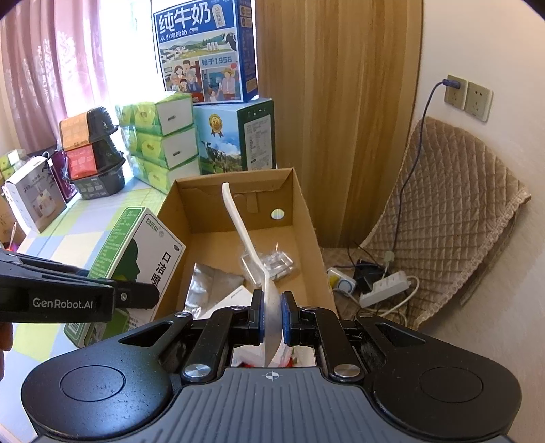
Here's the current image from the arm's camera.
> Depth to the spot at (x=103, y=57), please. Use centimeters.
Looks like 97.5 cm.
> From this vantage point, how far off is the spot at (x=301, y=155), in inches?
The depth is 29.9 in.
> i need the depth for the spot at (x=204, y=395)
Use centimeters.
Maybe 4.7 cm.
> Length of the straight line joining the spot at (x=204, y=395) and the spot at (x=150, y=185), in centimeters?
Roughly 72.6 cm in a straight line.
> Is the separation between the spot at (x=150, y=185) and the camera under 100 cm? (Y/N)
Y
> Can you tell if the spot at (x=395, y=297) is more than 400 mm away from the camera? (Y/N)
Y
